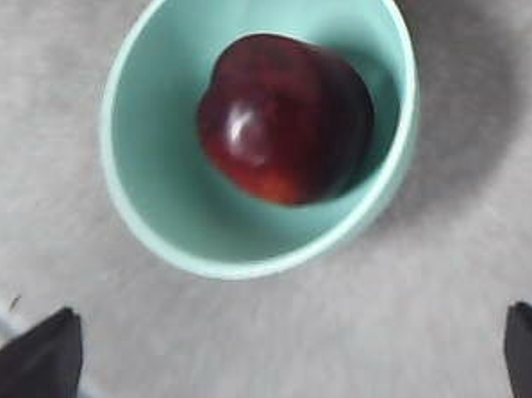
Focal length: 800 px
What's the plum's width? Report lengths in metres. A rough figure will do. Leave out the unit.
0.06
Of the bowl and the plum, which sits deeper in the scene?
bowl
